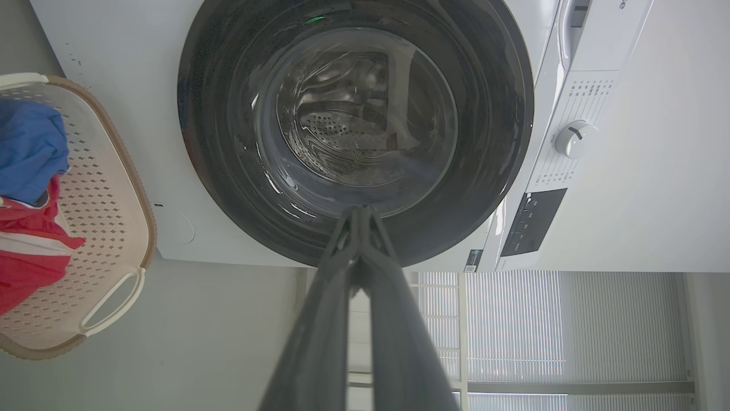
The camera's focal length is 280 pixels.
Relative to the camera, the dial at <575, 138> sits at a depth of 421 mm.
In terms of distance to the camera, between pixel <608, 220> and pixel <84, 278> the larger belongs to pixel <608, 220>.
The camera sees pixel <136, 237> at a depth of 454 mm.
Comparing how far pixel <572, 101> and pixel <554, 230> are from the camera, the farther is pixel <554, 230>.
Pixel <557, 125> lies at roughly 420 mm from the camera.
